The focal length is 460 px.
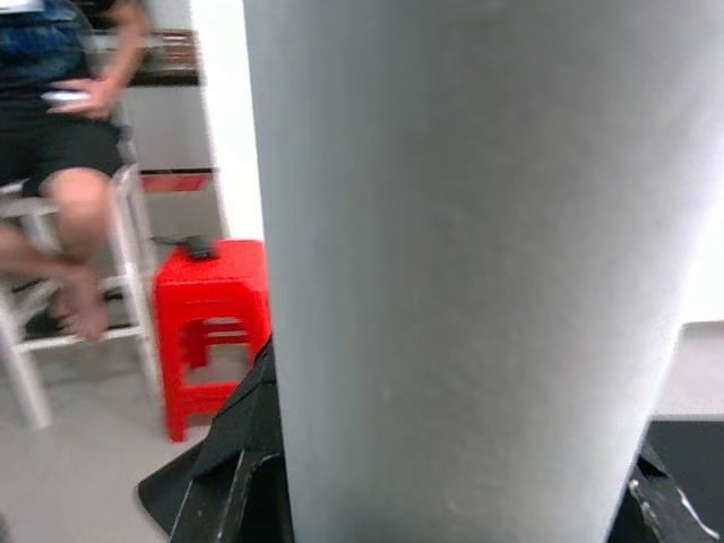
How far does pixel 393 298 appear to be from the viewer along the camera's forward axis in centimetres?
4.5

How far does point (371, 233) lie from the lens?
0.141ft

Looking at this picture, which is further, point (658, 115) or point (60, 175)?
point (60, 175)

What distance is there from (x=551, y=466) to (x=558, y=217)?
0.03 meters

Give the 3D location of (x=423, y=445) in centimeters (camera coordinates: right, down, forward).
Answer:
(0.7, 2.0, 5.1)

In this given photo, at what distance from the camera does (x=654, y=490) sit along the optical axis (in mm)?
62

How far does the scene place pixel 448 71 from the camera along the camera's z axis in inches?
1.44

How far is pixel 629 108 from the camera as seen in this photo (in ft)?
0.12

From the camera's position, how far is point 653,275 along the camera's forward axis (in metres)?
0.04

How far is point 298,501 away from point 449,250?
0.134 ft

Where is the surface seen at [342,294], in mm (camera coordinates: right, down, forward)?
(-2, 3, 46)

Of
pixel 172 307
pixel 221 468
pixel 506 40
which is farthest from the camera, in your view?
pixel 172 307

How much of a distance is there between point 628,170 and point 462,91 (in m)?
0.02

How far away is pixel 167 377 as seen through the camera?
1.04m

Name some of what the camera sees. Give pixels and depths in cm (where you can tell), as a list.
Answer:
- table leg (453,272): 4.2 cm
- seated person (68,170): 103.3 cm
- red stool (208,329)

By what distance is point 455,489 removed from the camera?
0.05m

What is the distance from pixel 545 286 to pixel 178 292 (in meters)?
0.98

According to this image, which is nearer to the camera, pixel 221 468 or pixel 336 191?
pixel 336 191
